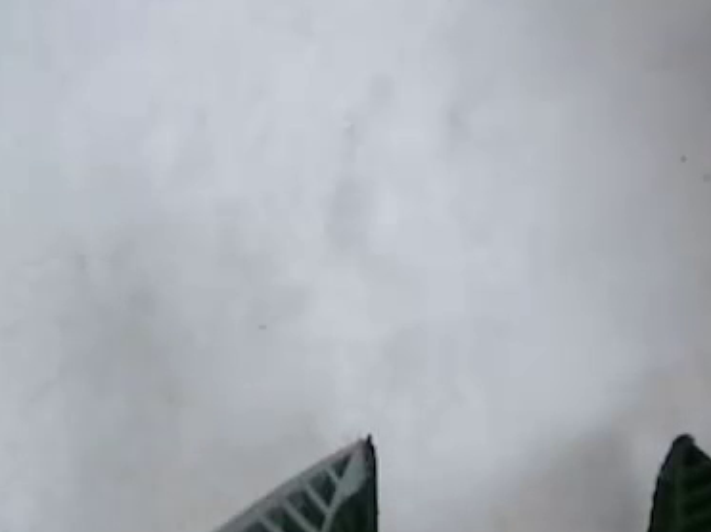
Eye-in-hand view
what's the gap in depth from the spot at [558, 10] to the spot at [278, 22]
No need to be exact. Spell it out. three centimetres
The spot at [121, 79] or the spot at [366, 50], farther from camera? the spot at [121, 79]
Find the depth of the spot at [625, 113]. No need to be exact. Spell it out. fifteen centimetres
